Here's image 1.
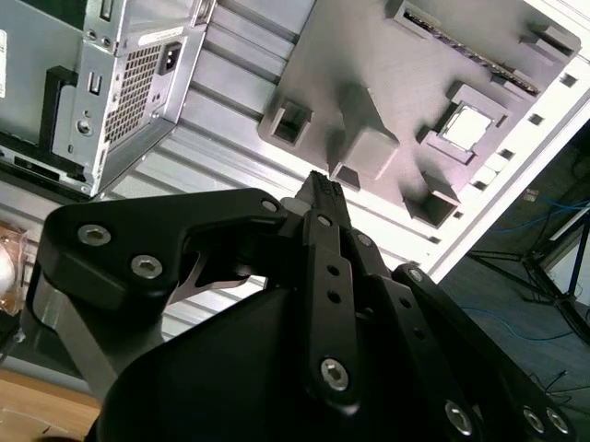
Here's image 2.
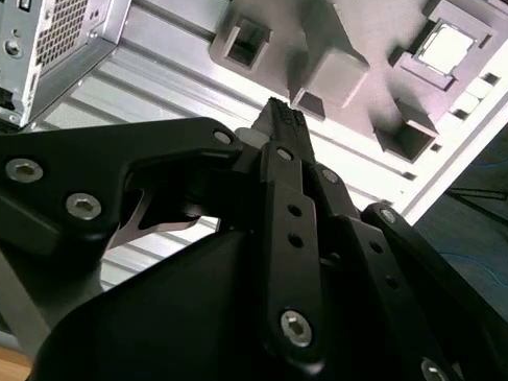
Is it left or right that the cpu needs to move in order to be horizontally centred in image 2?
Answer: Left.
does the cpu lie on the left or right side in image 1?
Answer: Right.
